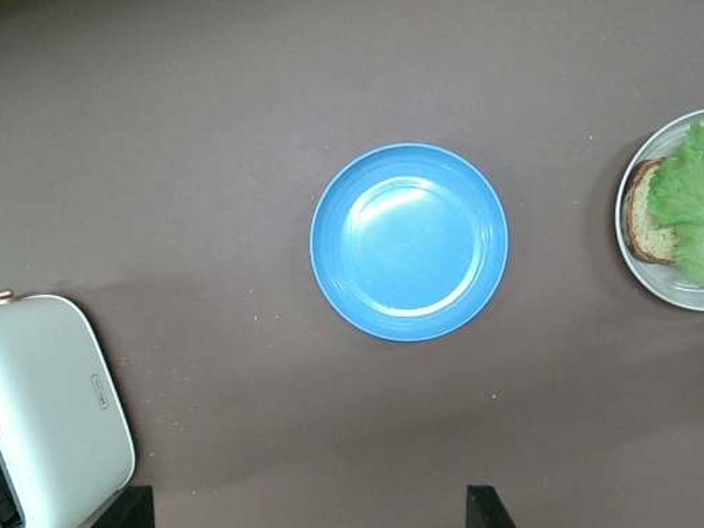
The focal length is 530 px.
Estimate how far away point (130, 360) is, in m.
0.586
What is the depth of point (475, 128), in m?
0.543
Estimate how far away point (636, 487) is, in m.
0.572
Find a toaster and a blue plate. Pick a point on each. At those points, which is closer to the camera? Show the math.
Toaster: at (8, 375), depth ≈ 43.6 cm
Blue plate: at (409, 229), depth ≈ 54.9 cm
Comparison: 43.6 < 54.9
Closer: toaster
